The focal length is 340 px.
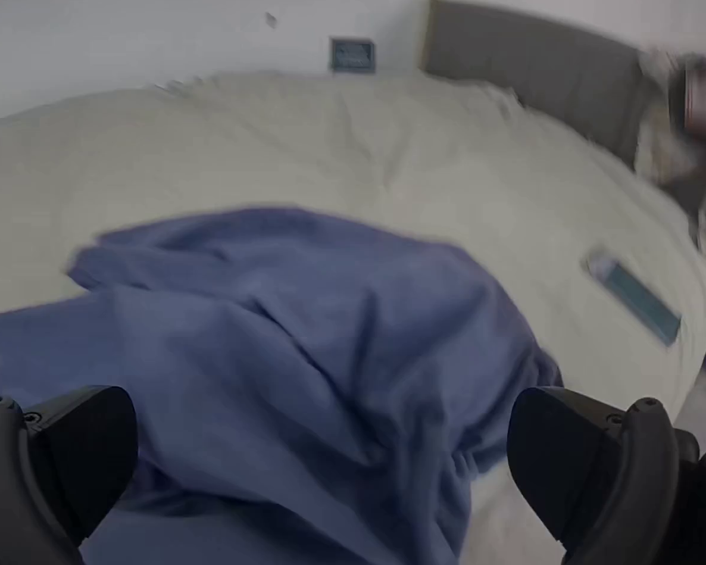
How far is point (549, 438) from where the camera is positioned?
0.07 meters

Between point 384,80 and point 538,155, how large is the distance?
55.5 centimetres

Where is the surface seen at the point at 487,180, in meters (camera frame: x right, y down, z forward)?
(0.209, -0.148, 0.479)

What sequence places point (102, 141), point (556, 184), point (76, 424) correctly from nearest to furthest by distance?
1. point (76, 424)
2. point (102, 141)
3. point (556, 184)

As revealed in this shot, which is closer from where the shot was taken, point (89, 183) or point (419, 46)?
point (89, 183)

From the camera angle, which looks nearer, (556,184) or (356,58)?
(556,184)

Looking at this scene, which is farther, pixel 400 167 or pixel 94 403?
pixel 400 167

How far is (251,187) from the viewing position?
0.38 m

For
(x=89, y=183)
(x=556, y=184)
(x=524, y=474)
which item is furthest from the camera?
(x=556, y=184)

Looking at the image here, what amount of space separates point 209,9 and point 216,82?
0.931ft

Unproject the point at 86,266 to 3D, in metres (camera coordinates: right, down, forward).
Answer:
(-0.229, -0.005, 0.233)

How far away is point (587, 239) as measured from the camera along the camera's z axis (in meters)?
0.42

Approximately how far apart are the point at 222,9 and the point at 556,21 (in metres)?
0.95

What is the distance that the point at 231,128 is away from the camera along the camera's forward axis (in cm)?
50.0

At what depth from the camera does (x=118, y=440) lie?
68 millimetres

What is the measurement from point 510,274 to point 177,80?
3.360 ft

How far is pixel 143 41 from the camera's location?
2.199 ft

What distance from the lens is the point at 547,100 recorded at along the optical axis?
71.3 centimetres

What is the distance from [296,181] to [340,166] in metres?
0.07

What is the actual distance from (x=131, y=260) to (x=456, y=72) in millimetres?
1115

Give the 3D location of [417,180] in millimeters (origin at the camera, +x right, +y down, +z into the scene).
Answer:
(89, -135, 439)

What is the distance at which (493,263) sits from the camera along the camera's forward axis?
13.91 inches

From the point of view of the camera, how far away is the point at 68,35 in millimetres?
530
